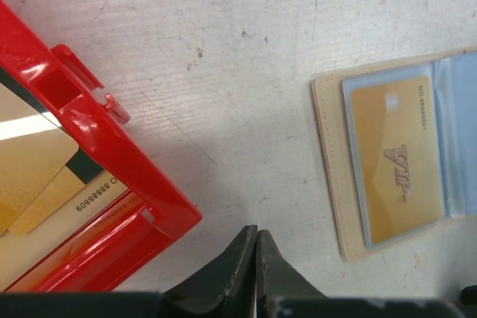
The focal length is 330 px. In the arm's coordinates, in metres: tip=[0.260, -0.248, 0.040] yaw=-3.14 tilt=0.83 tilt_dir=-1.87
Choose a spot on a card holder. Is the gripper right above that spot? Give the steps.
Card holder: pixel (476, 118)
Going straight down, the gripper lands at: (243, 225)
Offset right in the picture ≈ 0.141 m
Offset up in the picture ≈ 0.062 m
Picture right, in the arm's axes = (cos(yaw), sin(yaw)) = (cos(-3.14), sin(-3.14)) = (-1.000, -0.002)
Picture up, in the arm's axes = (-sin(yaw), cos(yaw)) = (0.002, -1.000)
Move = offset right × picture right + offset up × picture up = 0.141 × (-1.000, -0.002) + 0.062 × (0.002, -1.000) = (-0.141, -0.062) m
New position = tip + move = (0.260, -0.248) + (-0.141, -0.062) = (0.119, -0.310) m
Length of the move = √((-0.141)² + (-0.062)²) = 0.154 m
Lined up (within 0.02 m)? 0.154 ≥ 0.02, so no
